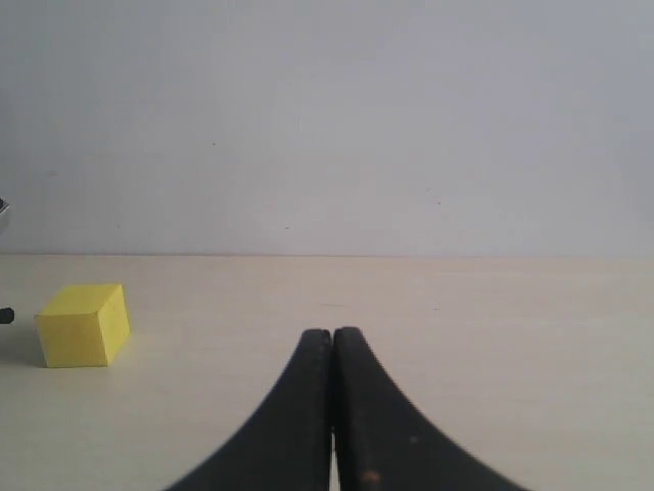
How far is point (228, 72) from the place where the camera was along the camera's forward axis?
626 millimetres

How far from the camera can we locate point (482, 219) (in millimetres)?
674

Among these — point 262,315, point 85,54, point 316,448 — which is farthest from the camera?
point 85,54

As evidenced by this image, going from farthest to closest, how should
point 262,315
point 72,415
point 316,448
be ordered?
point 262,315
point 72,415
point 316,448

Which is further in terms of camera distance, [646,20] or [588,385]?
[646,20]

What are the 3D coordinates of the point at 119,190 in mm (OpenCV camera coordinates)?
(-277, -46, 679)

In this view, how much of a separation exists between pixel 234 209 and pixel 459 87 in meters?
0.33

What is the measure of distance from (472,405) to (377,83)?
391mm

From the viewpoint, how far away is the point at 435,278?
0.62 meters

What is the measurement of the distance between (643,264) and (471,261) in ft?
0.72

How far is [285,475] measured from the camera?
0.208 feet

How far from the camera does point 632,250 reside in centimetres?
67.8

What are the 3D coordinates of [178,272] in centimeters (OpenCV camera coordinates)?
(-18.9, 6.1, 64.7)

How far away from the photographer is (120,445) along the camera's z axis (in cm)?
36.2

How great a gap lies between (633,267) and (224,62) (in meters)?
0.58

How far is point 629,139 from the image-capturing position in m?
0.64

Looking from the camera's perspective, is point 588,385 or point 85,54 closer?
point 588,385

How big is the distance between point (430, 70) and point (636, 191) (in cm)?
31.2

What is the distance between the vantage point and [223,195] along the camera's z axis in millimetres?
676

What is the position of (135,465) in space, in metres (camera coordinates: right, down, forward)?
(-0.129, 0.163, 0.344)

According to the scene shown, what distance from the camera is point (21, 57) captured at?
0.63 metres

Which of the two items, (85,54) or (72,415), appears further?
(85,54)

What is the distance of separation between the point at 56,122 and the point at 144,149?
0.374ft
